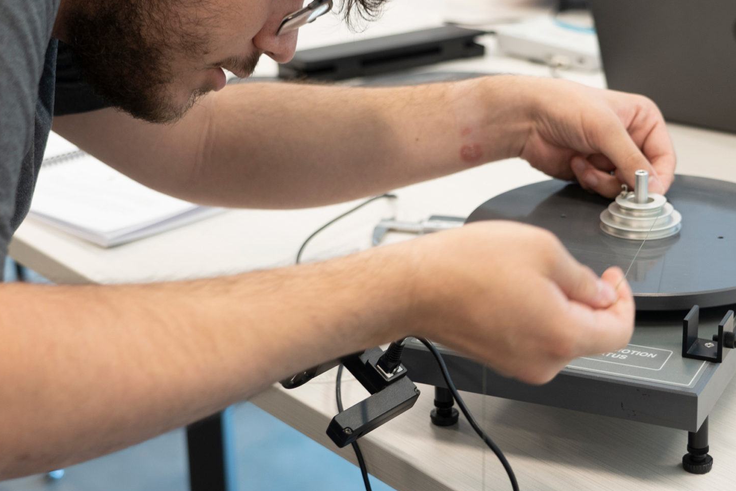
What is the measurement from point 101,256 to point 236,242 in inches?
5.2

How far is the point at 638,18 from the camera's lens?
1.33 metres

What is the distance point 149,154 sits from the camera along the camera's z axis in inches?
42.1

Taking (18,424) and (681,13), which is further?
(681,13)

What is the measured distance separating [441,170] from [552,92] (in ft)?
0.47

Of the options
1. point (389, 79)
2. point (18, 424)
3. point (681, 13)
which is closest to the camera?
point (18, 424)

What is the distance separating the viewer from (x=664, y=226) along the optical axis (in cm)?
86

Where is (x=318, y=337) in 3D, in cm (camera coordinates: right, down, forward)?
(-3, 6, 65)

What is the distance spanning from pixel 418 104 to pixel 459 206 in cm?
13

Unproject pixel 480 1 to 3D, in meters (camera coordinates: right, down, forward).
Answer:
(0.21, -0.46, 1.99)

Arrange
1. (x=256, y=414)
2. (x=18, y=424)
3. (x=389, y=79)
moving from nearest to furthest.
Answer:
1. (x=18, y=424)
2. (x=389, y=79)
3. (x=256, y=414)

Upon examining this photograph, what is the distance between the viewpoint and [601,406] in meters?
0.71

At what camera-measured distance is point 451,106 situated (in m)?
1.08

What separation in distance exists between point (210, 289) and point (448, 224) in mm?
431

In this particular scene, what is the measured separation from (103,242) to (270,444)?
1140mm

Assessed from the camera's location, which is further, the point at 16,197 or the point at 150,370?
the point at 16,197

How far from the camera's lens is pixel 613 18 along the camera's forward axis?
4.46 ft

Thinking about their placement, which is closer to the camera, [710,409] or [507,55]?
[710,409]

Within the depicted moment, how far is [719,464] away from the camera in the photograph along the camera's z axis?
0.72 meters

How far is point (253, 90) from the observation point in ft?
3.68

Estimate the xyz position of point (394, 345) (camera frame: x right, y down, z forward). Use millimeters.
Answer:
(19, 71, 766)

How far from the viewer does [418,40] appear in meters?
1.56

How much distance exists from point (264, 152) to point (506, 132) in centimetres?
24
